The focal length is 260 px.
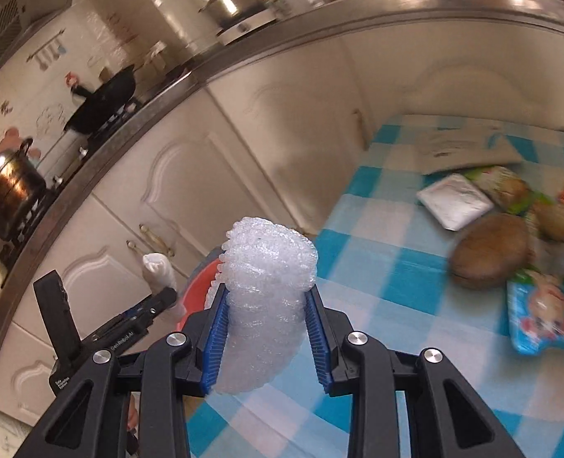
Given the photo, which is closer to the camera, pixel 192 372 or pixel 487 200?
pixel 192 372

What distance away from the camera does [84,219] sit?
1.504 ft

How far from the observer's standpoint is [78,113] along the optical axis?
1.604 feet

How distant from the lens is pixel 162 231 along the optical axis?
61.8 cm

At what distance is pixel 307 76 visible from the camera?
0.431 m

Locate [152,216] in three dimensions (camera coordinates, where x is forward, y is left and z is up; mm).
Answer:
(588, 329, 32)

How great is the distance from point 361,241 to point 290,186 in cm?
57.1

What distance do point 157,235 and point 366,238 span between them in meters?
0.543

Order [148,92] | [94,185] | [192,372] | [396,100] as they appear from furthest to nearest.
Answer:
[148,92], [94,185], [396,100], [192,372]

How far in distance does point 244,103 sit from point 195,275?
0.435 metres

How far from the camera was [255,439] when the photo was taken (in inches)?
6.40

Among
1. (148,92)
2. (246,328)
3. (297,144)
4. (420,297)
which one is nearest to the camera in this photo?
(246,328)

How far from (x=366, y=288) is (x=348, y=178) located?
1.471 ft

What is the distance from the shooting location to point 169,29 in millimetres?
688

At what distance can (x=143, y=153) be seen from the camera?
0.534 m

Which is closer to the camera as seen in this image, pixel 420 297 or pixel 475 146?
pixel 420 297

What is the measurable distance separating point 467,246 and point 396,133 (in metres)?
0.236

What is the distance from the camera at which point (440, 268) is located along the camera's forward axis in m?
0.196

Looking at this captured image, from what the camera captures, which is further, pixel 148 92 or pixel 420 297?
pixel 148 92

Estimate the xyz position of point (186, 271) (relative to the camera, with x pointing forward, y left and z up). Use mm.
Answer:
(694, 276, -122)

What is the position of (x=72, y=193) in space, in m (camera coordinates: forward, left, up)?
(0.409, 0.449, 0.076)

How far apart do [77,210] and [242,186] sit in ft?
1.610

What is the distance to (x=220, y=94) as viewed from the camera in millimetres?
608
